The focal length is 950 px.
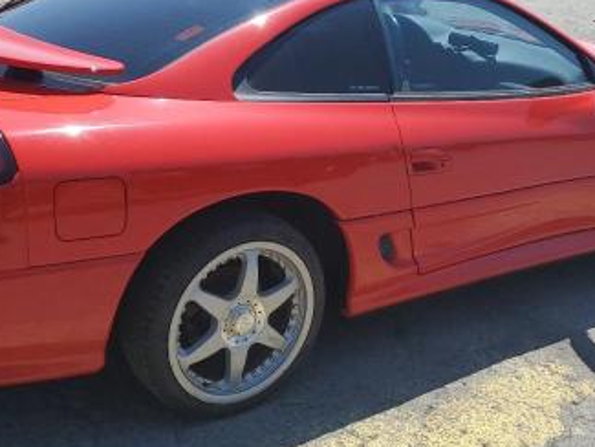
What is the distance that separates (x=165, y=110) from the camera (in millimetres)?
2766

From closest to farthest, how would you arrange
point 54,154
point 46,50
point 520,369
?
point 54,154 < point 46,50 < point 520,369

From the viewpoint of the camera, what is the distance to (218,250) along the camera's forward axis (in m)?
2.83

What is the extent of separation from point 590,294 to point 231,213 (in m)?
2.03

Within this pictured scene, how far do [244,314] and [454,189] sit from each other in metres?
0.91

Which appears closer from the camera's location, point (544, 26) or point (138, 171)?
point (138, 171)

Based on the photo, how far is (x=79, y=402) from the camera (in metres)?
3.12

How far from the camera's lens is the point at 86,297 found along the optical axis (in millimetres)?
2632

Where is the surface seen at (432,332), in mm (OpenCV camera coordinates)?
(537, 431, 3779)

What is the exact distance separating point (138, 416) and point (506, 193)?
157 cm

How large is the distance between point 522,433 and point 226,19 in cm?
168

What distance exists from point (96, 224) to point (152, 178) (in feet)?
0.67

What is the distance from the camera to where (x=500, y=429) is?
3.16 meters

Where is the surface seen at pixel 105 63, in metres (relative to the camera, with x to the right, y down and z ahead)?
(-0.59, -0.49, 2.86)

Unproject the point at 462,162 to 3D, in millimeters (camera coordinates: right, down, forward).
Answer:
(586, -219, 3369)

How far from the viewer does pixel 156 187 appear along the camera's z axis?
8.65ft

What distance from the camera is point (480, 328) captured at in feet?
12.6

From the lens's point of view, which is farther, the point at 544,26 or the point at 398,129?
the point at 544,26

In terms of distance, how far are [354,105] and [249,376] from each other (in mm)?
966

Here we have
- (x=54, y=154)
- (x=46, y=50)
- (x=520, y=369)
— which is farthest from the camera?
(x=520, y=369)

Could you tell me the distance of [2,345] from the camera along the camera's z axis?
2566 mm

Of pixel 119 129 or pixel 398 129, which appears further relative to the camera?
pixel 398 129

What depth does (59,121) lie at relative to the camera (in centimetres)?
258
